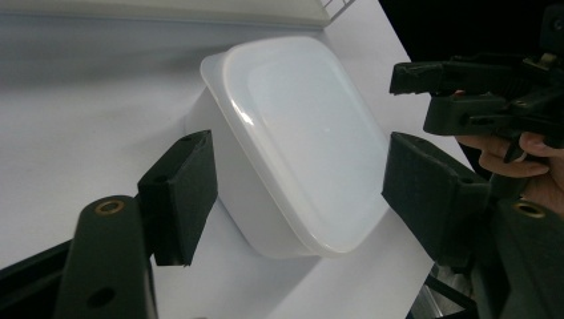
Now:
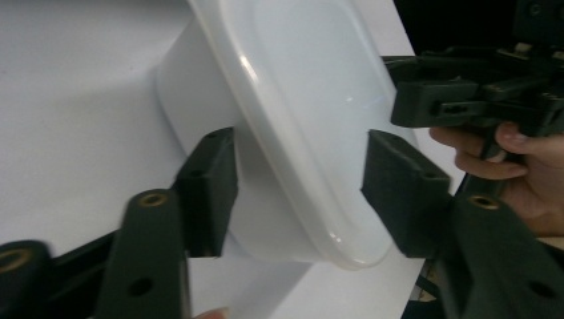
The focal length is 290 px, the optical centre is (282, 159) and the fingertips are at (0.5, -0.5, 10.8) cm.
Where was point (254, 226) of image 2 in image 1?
[261, 230]
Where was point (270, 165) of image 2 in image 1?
[262, 181]
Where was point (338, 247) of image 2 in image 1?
[317, 241]
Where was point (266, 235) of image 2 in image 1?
[270, 235]
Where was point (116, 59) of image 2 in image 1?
[158, 114]
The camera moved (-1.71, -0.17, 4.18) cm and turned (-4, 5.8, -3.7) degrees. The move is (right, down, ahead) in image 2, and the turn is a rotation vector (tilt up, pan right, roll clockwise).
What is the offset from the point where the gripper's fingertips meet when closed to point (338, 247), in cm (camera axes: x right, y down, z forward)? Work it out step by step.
Same point in image 1: (317, 241)
Lens distortion: small
Without the rotation = (317, 241) rotated by (4, -5.8, 3.7) degrees = (283, 220)
Disparity in x = 283 - 338 = -55 px
Pixels from centre = 283 - 282 = 1 px
Depth = (focal length * move right - pixels from centre * move ahead) / disparity = (290 * (-1.71) - 1 * 4.18) / (-55) = (-495.9 - 4.18) / (-55) = -500.08 / (-55) = 9.1 cm
Right of the camera = (x - centre x) * depth / focal length = (338 - 282) * 9.1 / 290 = 1.8 cm
Down from the camera = (y - centre y) * depth / focal length = (247 - 159) * 9.1 / 290 = 2.8 cm
Offset = (right, down, depth) - fingertips = (1.8, 2.8, 9.1) - (0.5, -0.5, 10.8) = (1.3, 3.3, -1.7) cm
Between the fingers? no
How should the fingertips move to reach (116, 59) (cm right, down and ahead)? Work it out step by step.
Same point in image 1: (158, 114)
Lens distortion: small
Without the rotation = (158, 114) rotated by (4, -5.8, 3.7) degrees = (124, 81)
Disparity in y = 81 - 59 = 22 px
Pixels from centre = 81 - 159 = -78 px
Depth = (focal length * move down - pixels from centre * move ahead) / disparity = (290 * (-0.17) - (-78) * 4.18) / 22 = (-49.3 - (-326.04)) / 22 = 276.74 / 22 = 12.6 cm
Right of the camera = (x - centre x) * depth / focal length = (116 - 282) * 12.6 / 290 = -7.2 cm
Down from the camera = (y - centre y) * depth / focal length = (59 - 159) * 12.6 / 290 = -4.3 cm
Offset = (right, down, depth) - fingertips = (-7.2, -4.3, 12.6) - (0.5, -0.5, 10.8) = (-7.7, -3.8, 1.8) cm
Between the fingers? no
